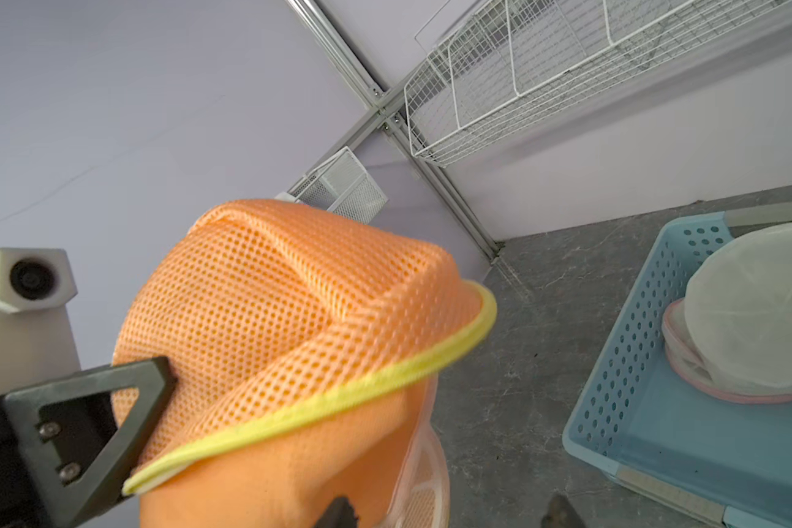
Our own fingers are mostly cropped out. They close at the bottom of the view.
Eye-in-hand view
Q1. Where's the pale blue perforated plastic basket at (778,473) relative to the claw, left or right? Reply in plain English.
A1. right

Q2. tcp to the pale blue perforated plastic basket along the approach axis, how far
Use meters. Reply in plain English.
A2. About 0.180 m along the axis.

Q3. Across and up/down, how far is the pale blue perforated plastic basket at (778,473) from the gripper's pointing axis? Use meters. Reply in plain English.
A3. You'd move 0.273 m to the right and 0.191 m down.

